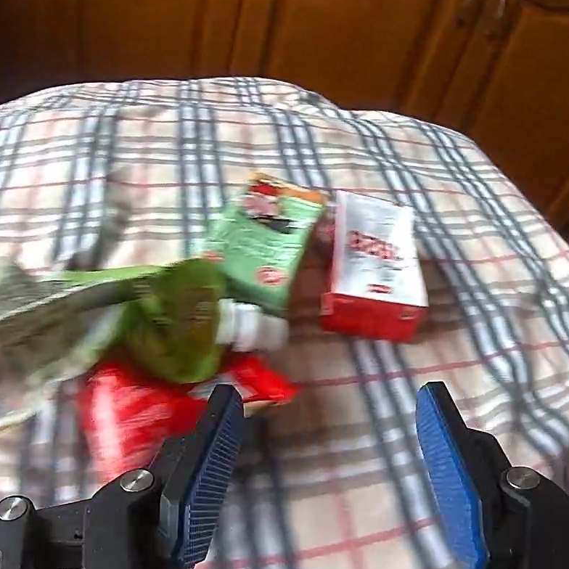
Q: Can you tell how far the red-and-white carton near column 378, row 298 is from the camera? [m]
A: 0.219
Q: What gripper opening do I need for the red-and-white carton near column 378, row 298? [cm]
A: 4.8
